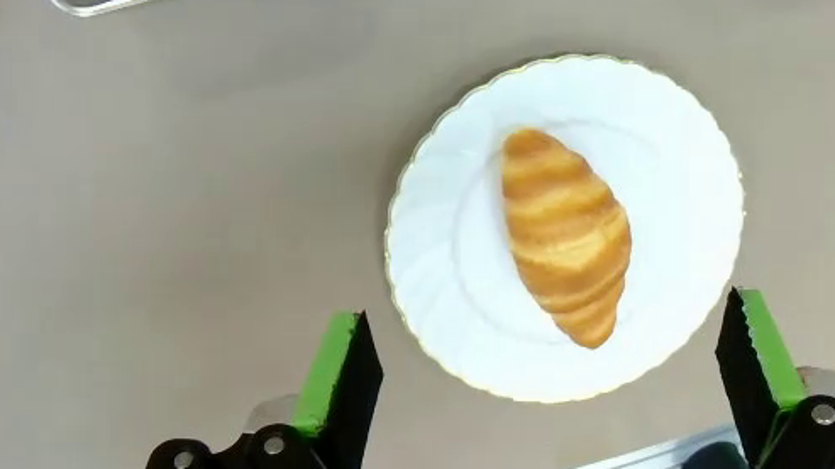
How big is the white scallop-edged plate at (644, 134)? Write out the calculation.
Actual size ~ 22.2 cm
Edge pixels: (446, 368), (682, 88)
Apparent size = sqrt((682 - 446)**2 + (368 - 88)**2) = 366 px
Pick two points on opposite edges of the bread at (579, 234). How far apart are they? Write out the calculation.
Actual size ~ 6.6 cm
Edge pixels: (512, 246), (629, 226)
Apparent size = sqrt((629 - 512)**2 + (246 - 226)**2) = 119 px
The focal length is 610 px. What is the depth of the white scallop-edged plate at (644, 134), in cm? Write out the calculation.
Distance from the camera = focal length * actual size / apparent size = 610 * 22.2 / 366 = 37.0 cm
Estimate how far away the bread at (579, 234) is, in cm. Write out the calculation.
Distance from the camera = focal length * actual size / apparent size = 610 * 6.6 / 119 = 33.8 cm
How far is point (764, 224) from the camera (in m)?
0.399
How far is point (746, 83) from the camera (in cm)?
36.9
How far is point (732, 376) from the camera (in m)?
0.119
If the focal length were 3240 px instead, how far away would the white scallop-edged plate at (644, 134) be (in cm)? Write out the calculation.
Distance from the camera = focal length * actual size / apparent size = 3240 * 22.2 / 366 = 196.5 cm
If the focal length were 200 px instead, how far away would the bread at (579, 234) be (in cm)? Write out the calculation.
Distance from the camera = focal length * actual size / apparent size = 200 * 6.6 / 119 = 11.1 cm
